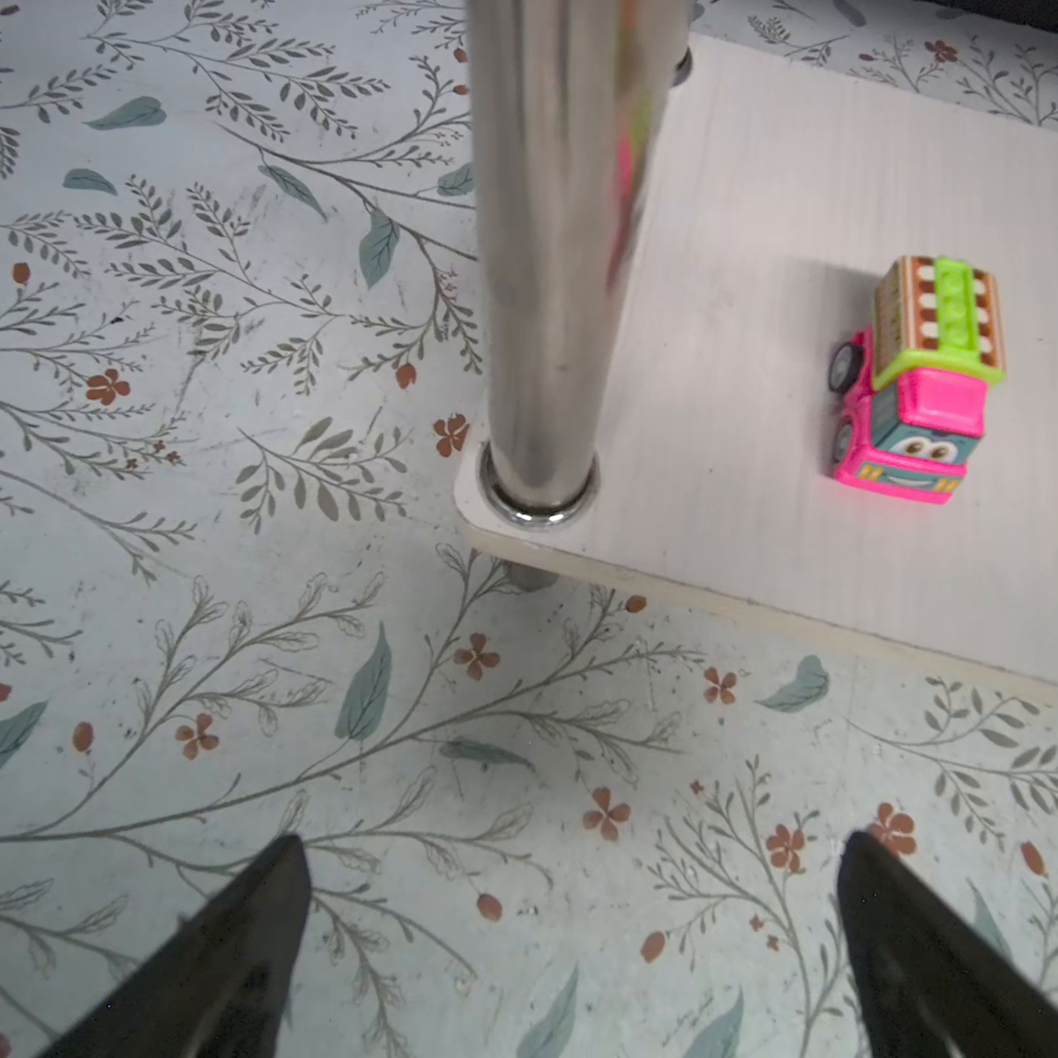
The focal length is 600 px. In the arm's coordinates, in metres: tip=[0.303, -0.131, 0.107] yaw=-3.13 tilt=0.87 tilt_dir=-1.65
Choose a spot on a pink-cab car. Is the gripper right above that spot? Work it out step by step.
Pink-cab car: pixel (908, 404)
Where the gripper would land: (536, 838)
Offset right in the image ≈ 0.080 m
Offset up in the image ≈ 0.087 m
Image right, in the arm's axes = (cos(yaw), sin(yaw)) = (cos(-3.13), sin(-3.13)) = (-1.000, -0.012)
Image up, in the arm's axes = (-sin(yaw), cos(yaw)) = (0.012, -1.000)
Move = offset right × image right + offset up × image up = 0.080 × (-1.000, -0.012) + 0.087 × (0.012, -1.000) = (-0.079, -0.088) m
New position = tip + move = (0.303, -0.131) + (-0.079, -0.088) = (0.224, -0.219) m
Length of the move = √((-0.079)² + (-0.088)²) = 0.118 m
Lined up (within 0.02 m)? 0.118 ≥ 0.02, so no
